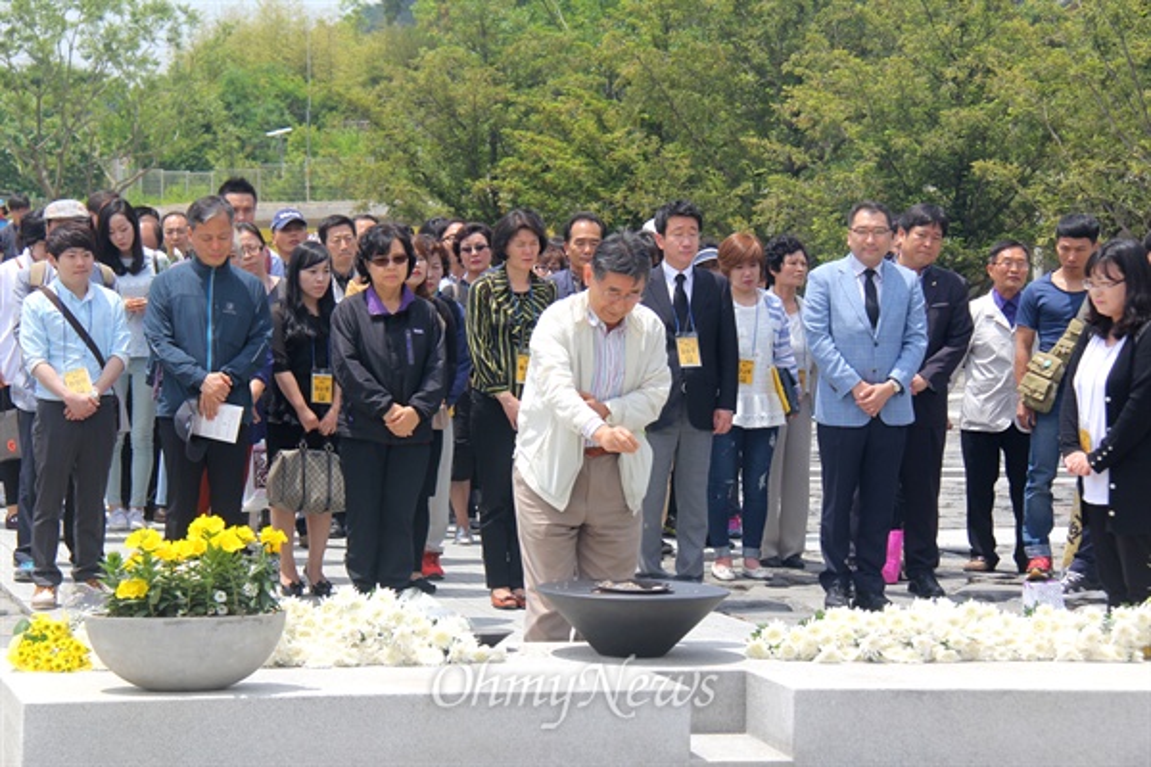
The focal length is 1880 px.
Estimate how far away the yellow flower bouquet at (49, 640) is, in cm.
623.8
